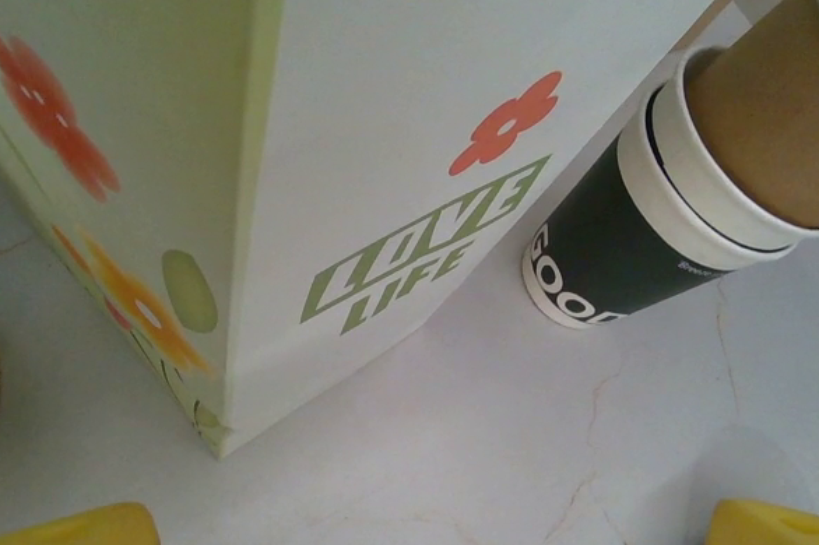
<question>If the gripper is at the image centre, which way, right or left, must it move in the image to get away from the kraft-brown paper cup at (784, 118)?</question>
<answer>Left.</answer>
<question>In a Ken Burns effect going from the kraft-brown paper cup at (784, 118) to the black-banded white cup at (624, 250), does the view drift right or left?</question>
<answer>Left.</answer>
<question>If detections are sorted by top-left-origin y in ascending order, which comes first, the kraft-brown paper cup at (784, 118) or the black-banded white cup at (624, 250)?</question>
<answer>The kraft-brown paper cup.</answer>
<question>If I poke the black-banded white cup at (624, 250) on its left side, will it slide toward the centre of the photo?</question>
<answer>No.</answer>
